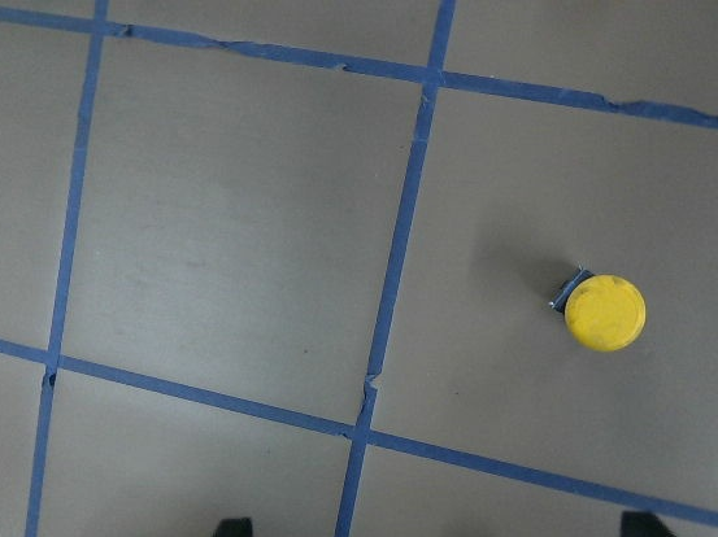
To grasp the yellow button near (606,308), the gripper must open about 4 centimetres.
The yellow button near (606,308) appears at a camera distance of 30 centimetres.
